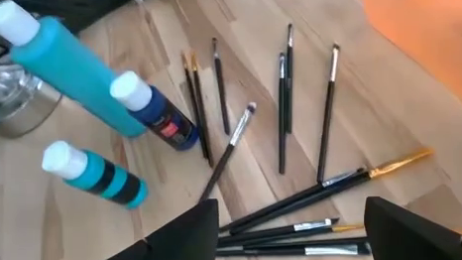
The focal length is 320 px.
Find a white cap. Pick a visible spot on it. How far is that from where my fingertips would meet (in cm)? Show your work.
Where the fingertips would meet: at (298, 208), depth: about 10.9 cm
White cap: at (13, 23), depth: about 24.8 cm
Forward = object depth - fingertip depth = 24.8 - 10.9 = 13.9 cm
Right of the fingertips: about -20.9 cm
Down from the fingertips: about -12.0 cm
Straight-line distance = sqrt(forward^2 + right^2 + down^2) = sqrt(13.9^2 + (-20.9)^2 + (-12.0)^2) = 27.8 cm
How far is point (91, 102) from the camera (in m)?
0.31
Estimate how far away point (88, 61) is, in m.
0.29
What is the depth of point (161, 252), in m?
0.07
